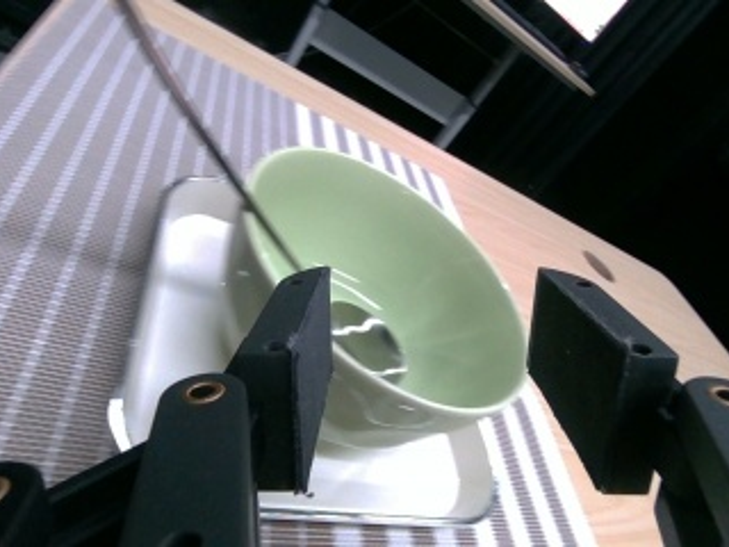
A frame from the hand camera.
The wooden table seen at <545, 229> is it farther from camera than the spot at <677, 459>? Yes
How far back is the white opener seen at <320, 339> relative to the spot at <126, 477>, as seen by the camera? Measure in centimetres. Not in this picture
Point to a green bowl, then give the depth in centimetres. <408, 274>, 23.7 centimeters
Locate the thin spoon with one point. <249, 206>
